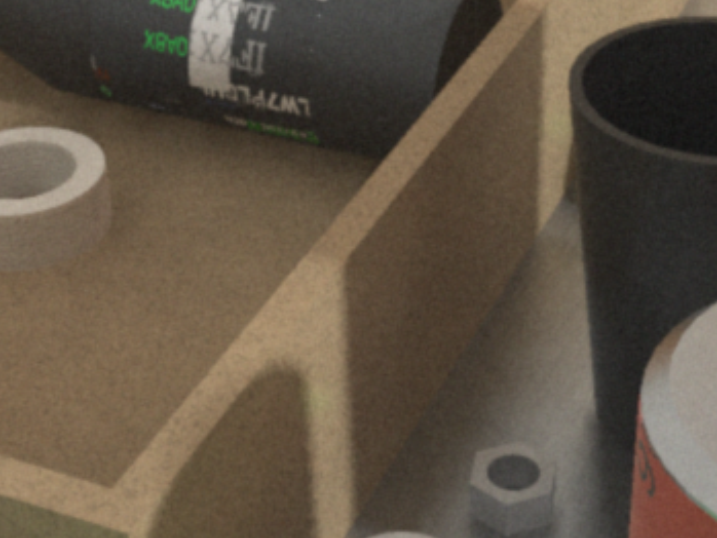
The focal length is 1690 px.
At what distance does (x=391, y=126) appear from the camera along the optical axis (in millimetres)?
496

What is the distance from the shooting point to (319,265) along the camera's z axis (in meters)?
0.36

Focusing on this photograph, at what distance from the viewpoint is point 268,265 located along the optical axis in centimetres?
48.6

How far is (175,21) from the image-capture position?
0.51 m
